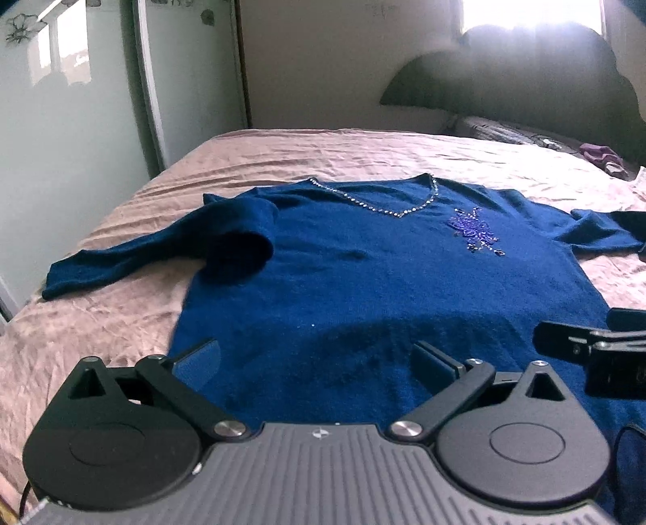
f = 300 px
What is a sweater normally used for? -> Keeping the upper body warm
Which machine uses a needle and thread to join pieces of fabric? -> A sewing machine
Which is farther out, pixel (x=527, y=192) or the purple beaded flower at (x=472, y=232)? -> pixel (x=527, y=192)
Guess how far the pink bedspread at (x=101, y=323) is from the lens. [centimeters] -> 23.6 cm
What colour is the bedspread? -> The bedspread is pale pink.
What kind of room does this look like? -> It looks like a bedroom.
